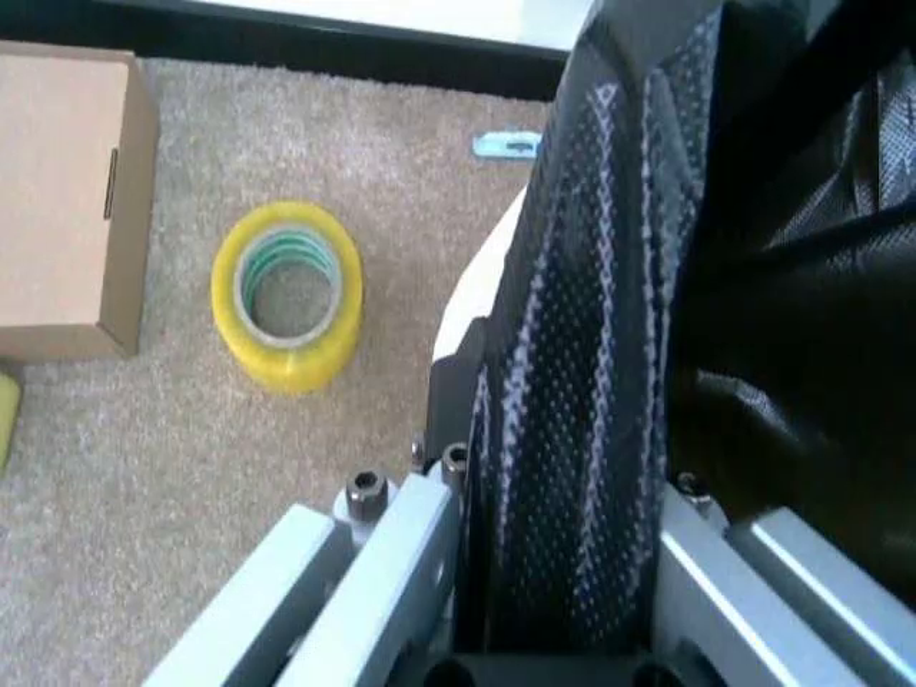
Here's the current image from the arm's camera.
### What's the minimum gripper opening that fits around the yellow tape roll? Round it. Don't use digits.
twelve centimetres

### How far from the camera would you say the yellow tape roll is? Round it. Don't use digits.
forty centimetres

